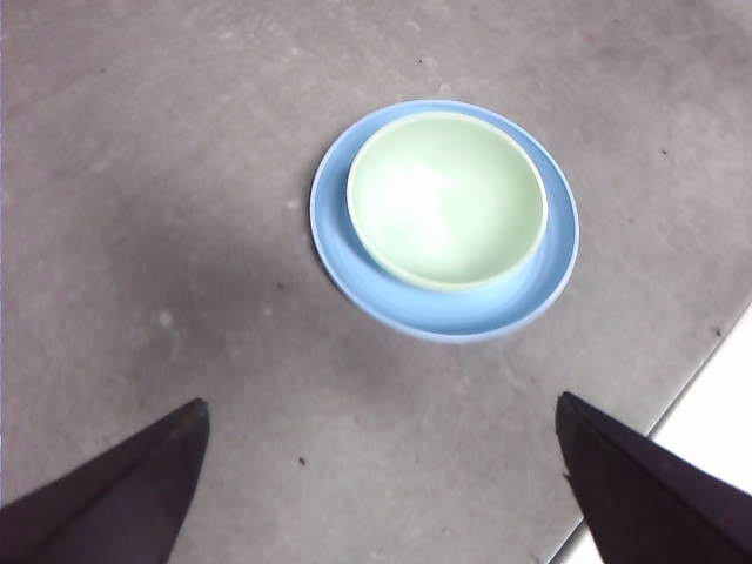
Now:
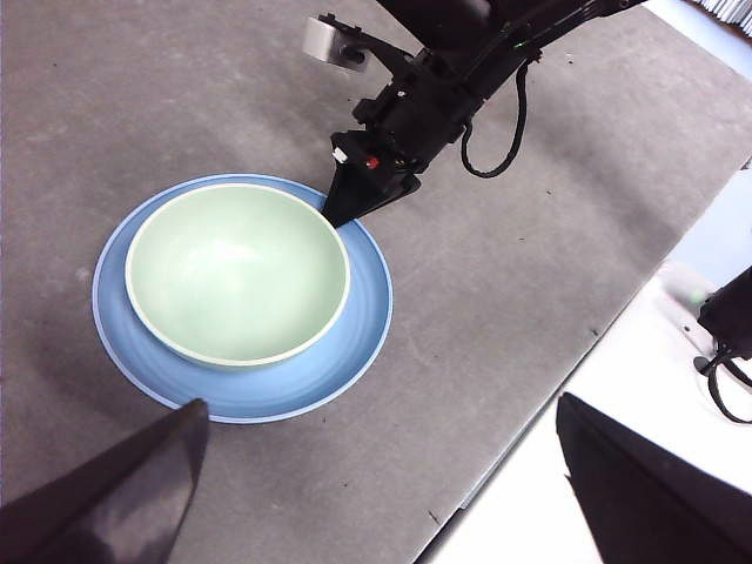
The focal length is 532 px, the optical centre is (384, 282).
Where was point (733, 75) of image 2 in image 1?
out of view
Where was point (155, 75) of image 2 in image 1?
[208, 69]
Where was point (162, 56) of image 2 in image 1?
[213, 43]
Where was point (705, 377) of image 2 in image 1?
out of view
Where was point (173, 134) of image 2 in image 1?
[235, 142]
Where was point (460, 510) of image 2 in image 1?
[563, 550]
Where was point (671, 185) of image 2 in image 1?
out of view
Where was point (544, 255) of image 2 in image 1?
[658, 239]
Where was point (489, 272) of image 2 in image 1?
[591, 269]
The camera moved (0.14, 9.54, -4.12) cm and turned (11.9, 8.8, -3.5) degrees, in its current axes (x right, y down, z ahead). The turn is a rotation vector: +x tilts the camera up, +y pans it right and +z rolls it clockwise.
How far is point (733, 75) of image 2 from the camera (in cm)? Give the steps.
Match in image 1: out of view, so can't triangulate
Estimated depth ≈ 81.5 cm
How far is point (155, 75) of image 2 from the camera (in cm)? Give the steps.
Match in image 1: (208, 69)
Lens distortion: small
With the camera's turn undone = (208, 69) rotated by (-11.9, -8.8, 3.5) degrees = (136, 168)
Disparity in y = 168 - 75 = 93 px
Pixels from centre = 168 - 282 = -114 px
Depth = (focal length · move down - pixels from centre · move ahead) / disparity = (532 · 9.54 - (-114) · (-4.12)) / 93 = (5075.28 - 469.68) / 93 = 4605.6 / 93 = 49.5 cm
